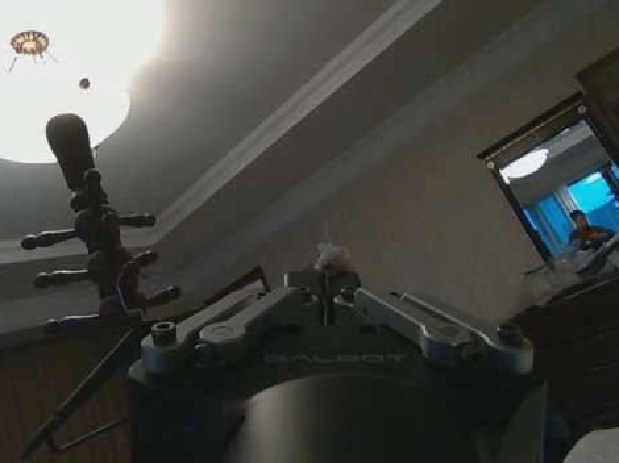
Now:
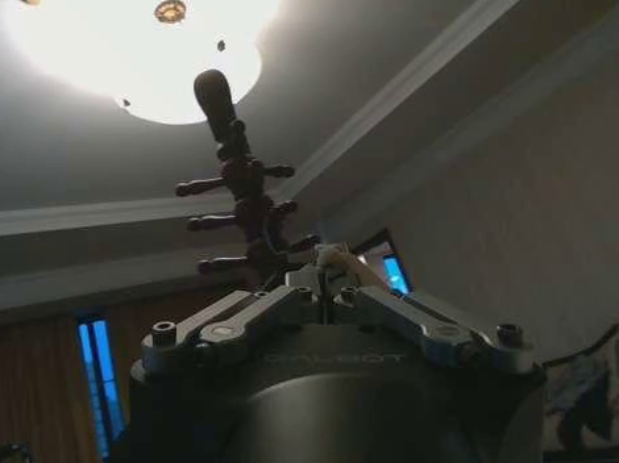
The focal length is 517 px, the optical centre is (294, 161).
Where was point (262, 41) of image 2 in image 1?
[135, 79]
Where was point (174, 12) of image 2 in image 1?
[34, 44]
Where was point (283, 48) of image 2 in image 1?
[154, 86]
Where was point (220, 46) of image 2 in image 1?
[83, 84]
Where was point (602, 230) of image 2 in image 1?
[453, 264]
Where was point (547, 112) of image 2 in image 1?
[406, 155]
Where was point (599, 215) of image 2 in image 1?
[451, 250]
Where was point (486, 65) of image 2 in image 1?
[352, 110]
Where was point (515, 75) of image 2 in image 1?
[378, 120]
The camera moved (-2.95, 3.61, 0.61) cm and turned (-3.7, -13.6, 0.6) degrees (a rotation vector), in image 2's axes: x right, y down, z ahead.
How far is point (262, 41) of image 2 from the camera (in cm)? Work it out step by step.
In image 1: (135, 79)
Lens distortion: small
Corrected for the turn = (135, 79) rotated by (3.7, 13.6, -0.6) degrees = (260, 50)
Parallax in y = 50 - 41 = 9 px, too small to triangulate
Depth by eye ~ 258.6 cm
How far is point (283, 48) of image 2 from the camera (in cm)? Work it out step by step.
In image 1: (154, 86)
Lens distortion: small
Corrected for the turn = (154, 86) rotated by (3.7, 13.6, -0.6) degrees = (278, 55)
Parallax in y = 55 - 48 = 7 px, too small to triangulate
Depth by eye ~ 271.7 cm
